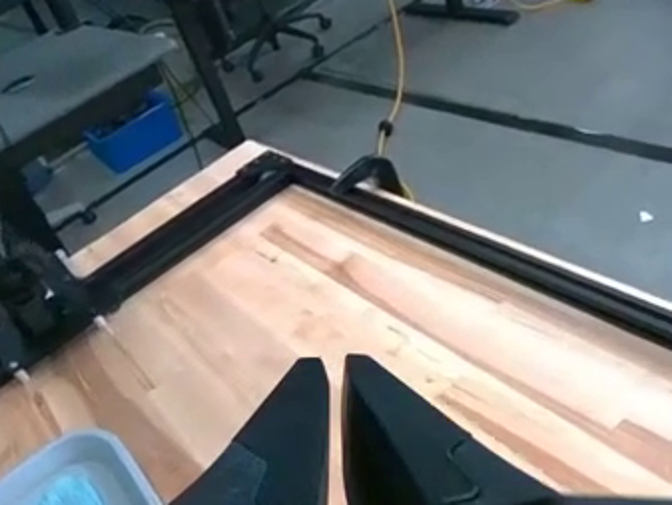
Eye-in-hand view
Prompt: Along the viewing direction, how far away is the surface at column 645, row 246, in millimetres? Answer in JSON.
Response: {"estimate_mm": 1820}

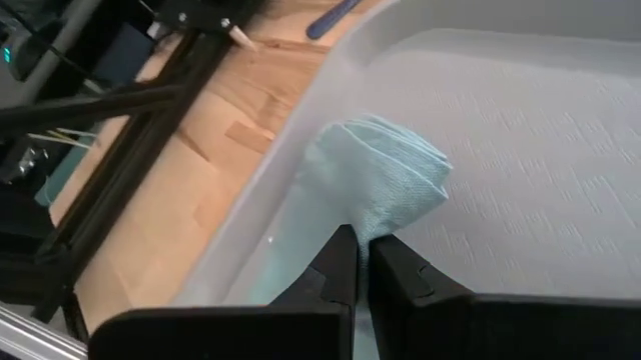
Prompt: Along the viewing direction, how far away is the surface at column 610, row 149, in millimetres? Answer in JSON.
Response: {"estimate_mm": 133}

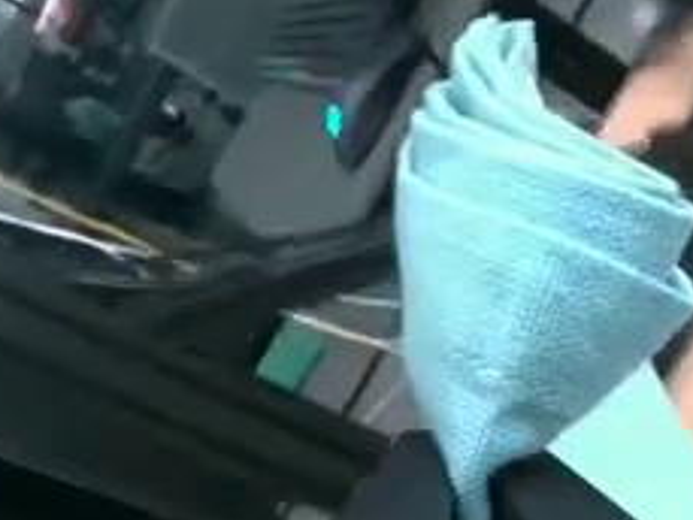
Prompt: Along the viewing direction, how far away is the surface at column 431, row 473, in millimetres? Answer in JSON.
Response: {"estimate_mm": 88}

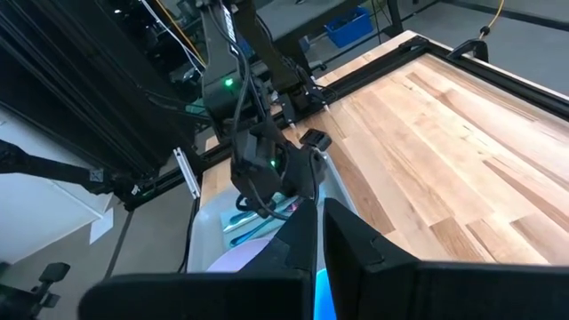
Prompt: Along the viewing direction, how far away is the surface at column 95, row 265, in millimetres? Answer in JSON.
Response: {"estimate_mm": 2281}

